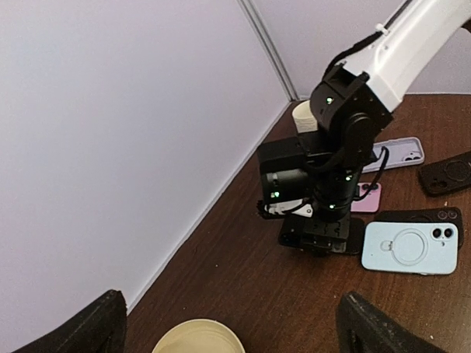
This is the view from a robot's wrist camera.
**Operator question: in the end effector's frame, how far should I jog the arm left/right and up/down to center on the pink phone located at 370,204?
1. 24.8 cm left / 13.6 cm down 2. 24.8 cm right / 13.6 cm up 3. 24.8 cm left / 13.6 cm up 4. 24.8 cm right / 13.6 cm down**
4. 24.8 cm right / 13.6 cm down

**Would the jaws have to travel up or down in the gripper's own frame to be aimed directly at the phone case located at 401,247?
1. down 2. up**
1. down

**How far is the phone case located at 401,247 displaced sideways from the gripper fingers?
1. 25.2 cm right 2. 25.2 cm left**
1. 25.2 cm right

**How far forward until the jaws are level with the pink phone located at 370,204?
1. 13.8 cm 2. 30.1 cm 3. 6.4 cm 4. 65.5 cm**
2. 30.1 cm

